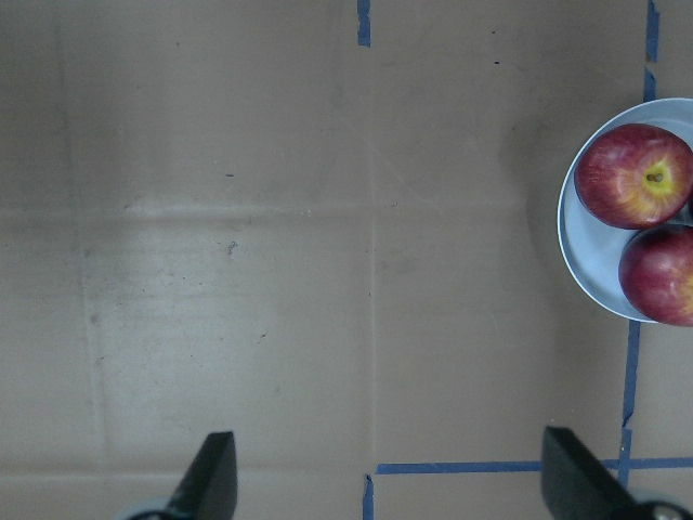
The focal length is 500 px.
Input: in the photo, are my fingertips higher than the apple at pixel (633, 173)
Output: no
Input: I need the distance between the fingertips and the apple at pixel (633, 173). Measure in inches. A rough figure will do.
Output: ~12 in
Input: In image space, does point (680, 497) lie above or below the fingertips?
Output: below
